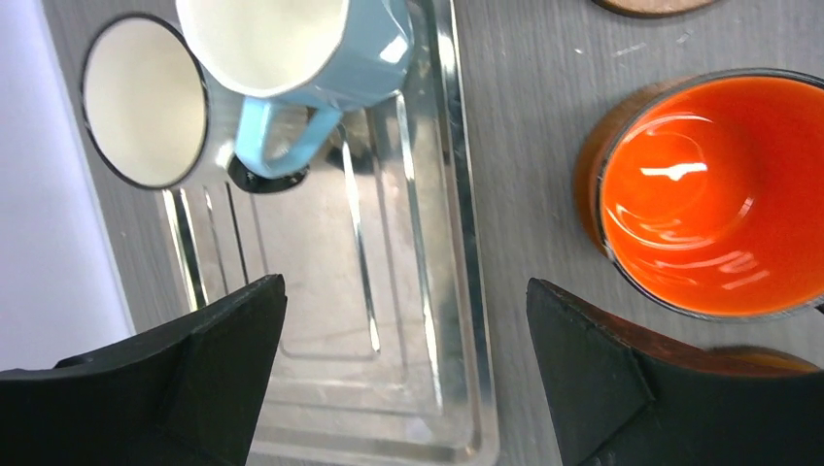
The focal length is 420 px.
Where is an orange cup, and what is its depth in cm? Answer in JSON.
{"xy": [699, 170], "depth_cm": 21.8}
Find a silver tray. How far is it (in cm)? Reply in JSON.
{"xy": [382, 393], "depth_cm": 31.9}
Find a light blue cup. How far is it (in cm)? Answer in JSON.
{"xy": [316, 53], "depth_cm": 16.1}
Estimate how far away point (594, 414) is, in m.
0.096
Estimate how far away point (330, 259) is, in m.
0.309
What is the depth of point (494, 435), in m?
0.289
